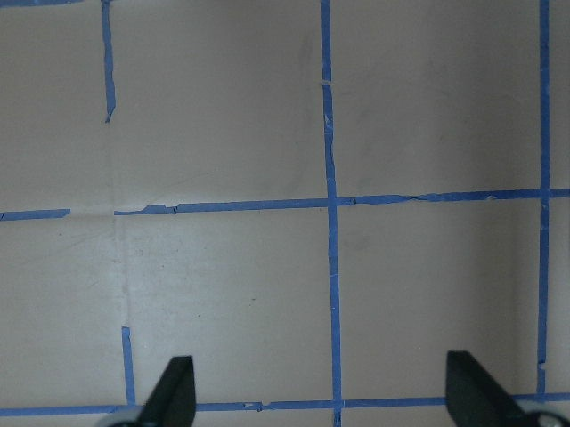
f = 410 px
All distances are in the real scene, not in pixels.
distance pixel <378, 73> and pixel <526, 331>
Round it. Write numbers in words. thirteen inches
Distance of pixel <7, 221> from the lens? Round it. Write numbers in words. nineteen inches
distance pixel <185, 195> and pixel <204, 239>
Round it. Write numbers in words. two inches
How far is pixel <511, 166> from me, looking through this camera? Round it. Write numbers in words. eighteen inches
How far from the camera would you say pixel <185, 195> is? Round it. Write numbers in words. nineteen inches
